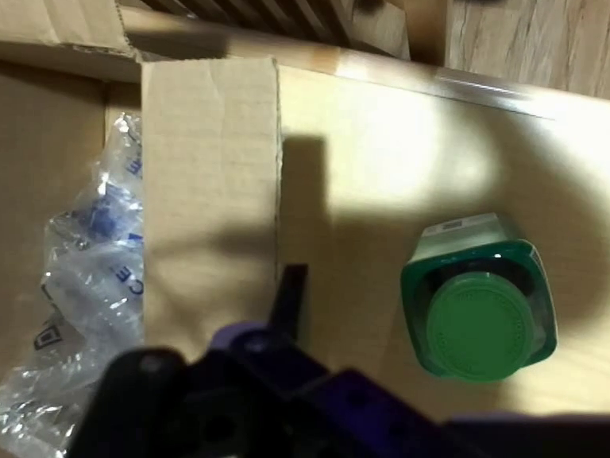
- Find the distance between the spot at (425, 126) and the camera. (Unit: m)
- The camera is 0.488m from the spot at (425, 126).
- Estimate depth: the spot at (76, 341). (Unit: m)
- Depth: 0.454m.
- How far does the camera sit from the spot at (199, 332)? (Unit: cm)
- 28.2cm.
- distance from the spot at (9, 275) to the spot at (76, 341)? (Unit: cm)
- Close to 6.7cm.
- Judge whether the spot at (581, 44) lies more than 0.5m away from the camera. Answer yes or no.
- yes
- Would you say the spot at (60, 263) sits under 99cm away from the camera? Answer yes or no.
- yes
